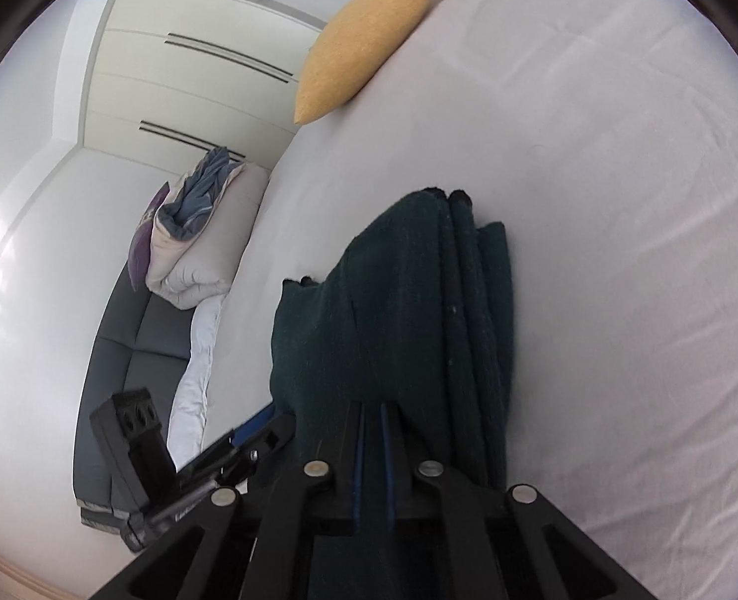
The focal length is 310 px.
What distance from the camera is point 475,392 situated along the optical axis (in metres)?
0.10

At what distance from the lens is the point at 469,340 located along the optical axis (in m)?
0.11

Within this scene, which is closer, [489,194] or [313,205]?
[489,194]

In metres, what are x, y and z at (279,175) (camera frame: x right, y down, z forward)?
(-0.345, -0.486, 1.083)

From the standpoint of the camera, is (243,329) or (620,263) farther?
(243,329)

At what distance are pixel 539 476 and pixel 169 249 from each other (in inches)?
53.61

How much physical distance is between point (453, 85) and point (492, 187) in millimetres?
146

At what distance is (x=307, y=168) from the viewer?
2.019ft

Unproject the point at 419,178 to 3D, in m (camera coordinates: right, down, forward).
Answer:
(0.037, -0.090, 0.213)

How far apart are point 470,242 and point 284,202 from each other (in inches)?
26.56

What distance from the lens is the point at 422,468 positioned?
76 millimetres

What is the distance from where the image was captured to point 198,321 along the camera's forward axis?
1287 millimetres

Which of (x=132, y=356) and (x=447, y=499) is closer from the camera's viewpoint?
(x=447, y=499)

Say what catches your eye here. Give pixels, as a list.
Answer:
- cloth [405,303]

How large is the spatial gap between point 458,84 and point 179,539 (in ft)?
1.03

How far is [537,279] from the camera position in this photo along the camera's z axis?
0.357ft

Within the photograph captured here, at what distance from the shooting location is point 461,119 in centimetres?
18.8

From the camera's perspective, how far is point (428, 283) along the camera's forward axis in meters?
0.12
